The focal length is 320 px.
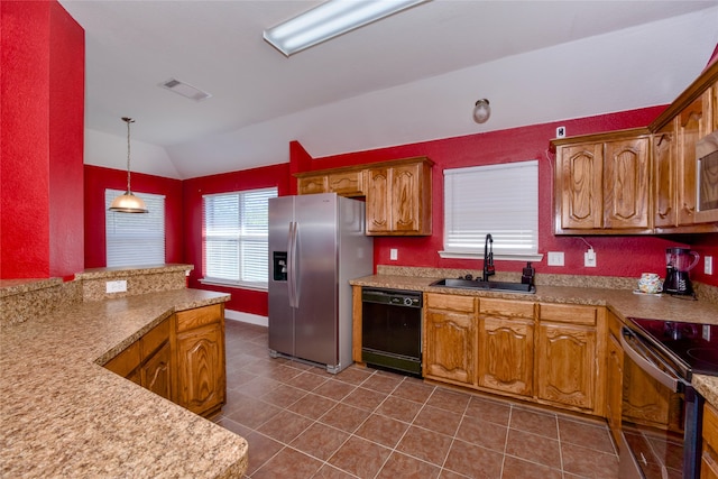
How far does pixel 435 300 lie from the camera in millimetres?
2830

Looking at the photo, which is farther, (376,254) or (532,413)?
(376,254)

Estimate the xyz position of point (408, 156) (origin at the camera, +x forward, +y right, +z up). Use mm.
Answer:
(3629, 566, 942)

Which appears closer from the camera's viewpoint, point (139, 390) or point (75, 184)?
point (139, 390)

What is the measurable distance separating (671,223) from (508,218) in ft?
3.99

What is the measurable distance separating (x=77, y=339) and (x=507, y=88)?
10.9 feet

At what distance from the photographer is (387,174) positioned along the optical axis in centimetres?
336

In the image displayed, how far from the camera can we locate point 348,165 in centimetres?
394

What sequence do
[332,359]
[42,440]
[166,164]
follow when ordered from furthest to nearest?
1. [166,164]
2. [332,359]
3. [42,440]

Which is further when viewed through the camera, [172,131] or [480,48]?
[172,131]

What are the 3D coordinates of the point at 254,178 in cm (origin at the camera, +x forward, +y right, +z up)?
(495, -162, 94)

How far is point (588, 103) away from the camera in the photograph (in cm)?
271

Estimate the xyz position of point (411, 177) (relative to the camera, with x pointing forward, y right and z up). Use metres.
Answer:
(3.25, 0.53, 0.63)

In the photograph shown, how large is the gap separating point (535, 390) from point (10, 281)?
346cm

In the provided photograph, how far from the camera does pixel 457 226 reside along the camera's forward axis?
3387 millimetres

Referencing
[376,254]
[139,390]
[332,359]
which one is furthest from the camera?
[376,254]

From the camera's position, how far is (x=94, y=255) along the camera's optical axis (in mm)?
4613

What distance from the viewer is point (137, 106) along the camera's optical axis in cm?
346

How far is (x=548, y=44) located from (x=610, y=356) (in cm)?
222

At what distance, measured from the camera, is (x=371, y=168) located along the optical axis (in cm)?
344

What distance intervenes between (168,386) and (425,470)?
1.60 metres

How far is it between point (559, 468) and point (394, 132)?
3.13 metres

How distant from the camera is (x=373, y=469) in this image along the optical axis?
6.10 feet
